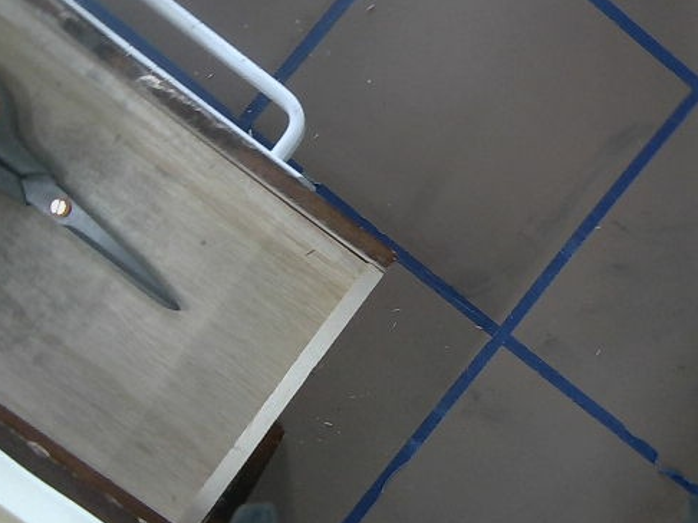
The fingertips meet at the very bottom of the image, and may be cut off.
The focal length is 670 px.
1. In the end effector frame, what up/down move lines me up with the white handle?
A) 140 mm down
B) 140 mm up
B) 140 mm up
2. left or right to line up w/ the white handle?
A) right
B) left
B) left
